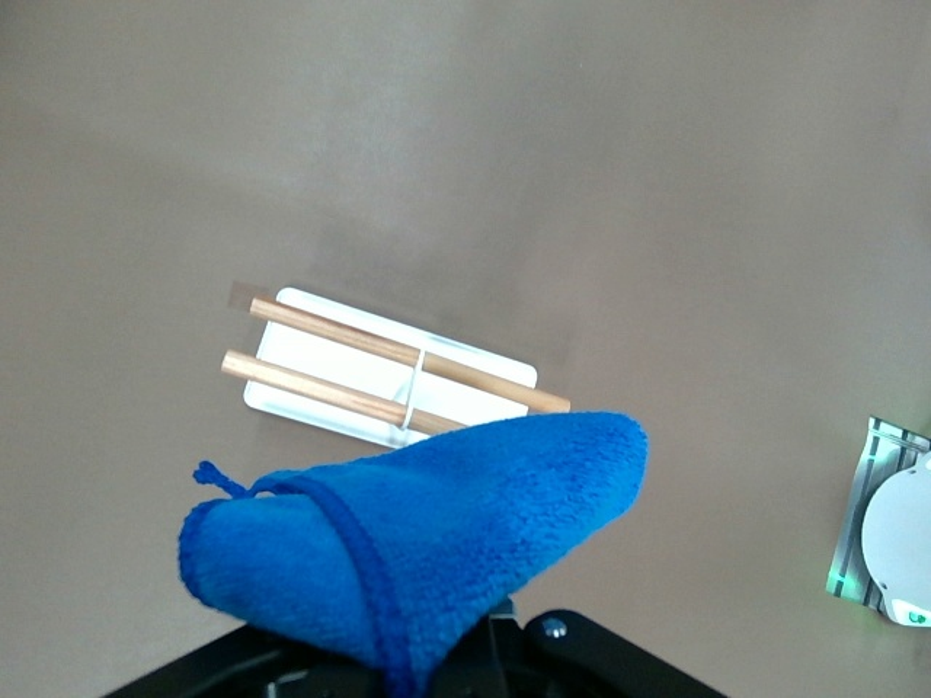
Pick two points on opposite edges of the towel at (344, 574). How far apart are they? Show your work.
Actual size ≈ 8.4 cm
Edge pixels: (193, 596), (586, 540)
Size in pixels = √((586 - 193)² + (596 - 540)²) = 397 px
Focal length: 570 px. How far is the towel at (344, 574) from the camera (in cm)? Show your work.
Depth = focal length × actual size / size in pixels = 570 × 8.4 / 397 = 12.1 cm
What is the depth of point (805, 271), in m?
0.59
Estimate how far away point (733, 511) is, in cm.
55.9
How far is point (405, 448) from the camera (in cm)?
18.0
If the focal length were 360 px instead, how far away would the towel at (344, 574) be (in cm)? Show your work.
Depth = focal length × actual size / size in pixels = 360 × 8.4 / 397 = 7.6 cm
